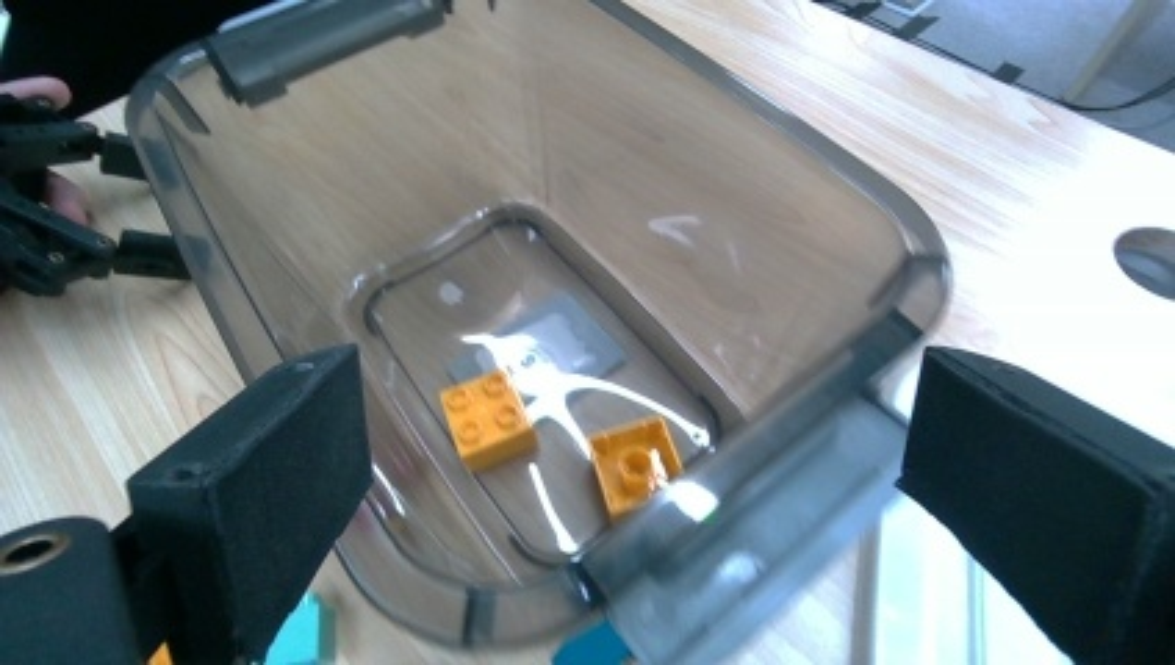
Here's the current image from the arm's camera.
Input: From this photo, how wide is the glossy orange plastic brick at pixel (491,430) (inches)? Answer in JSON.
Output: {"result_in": 1.2}
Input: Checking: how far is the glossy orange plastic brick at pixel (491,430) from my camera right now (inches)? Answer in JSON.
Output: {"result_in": 9.7}
